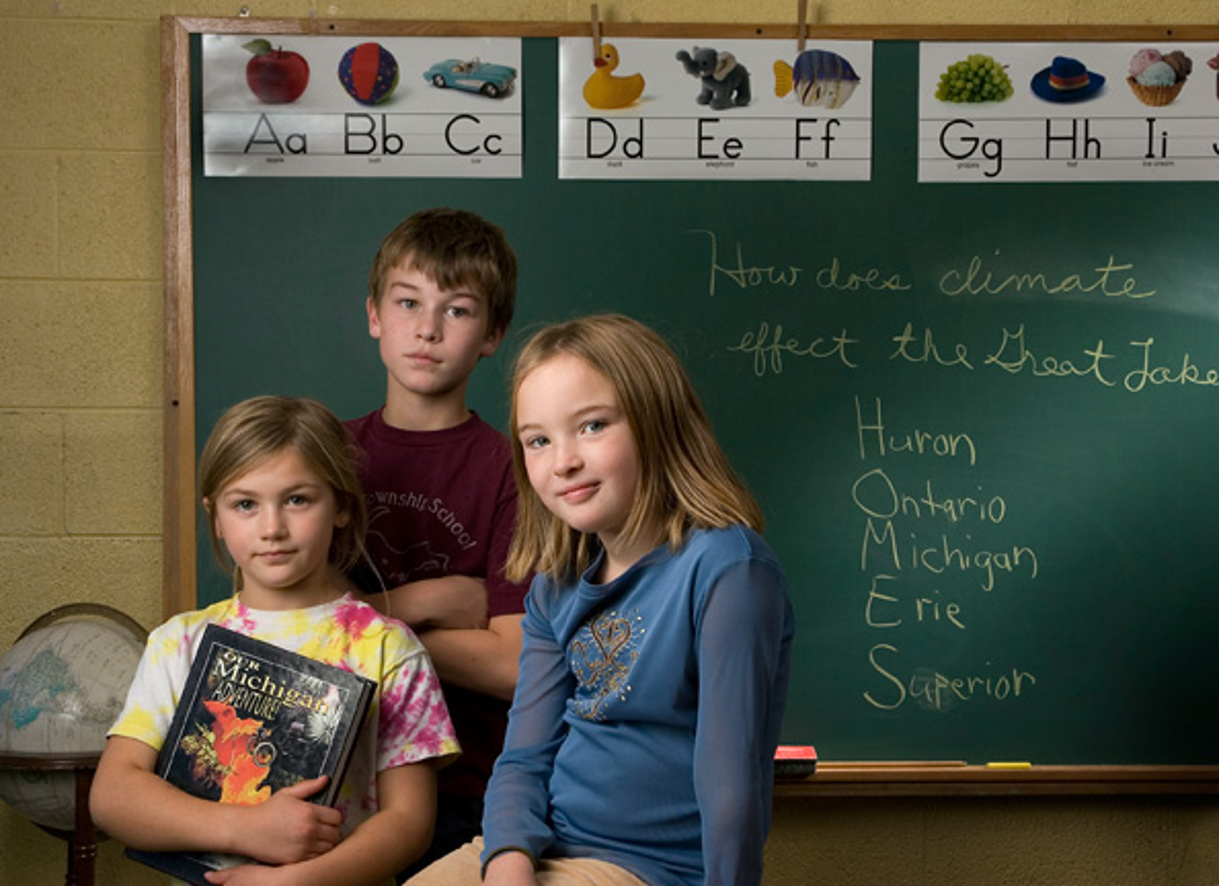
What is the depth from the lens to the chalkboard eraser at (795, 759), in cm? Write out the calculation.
Edges: (773, 761), (817, 761)
True span parallel to the image plane ≈ 8.5 cm
Span in pixels = 817 - 773 = 44 px
Focal length ≈ 1390 px
Depth = focal length · true span / span in pixels = 1390 · 8.5 / 44 = 268.5 cm
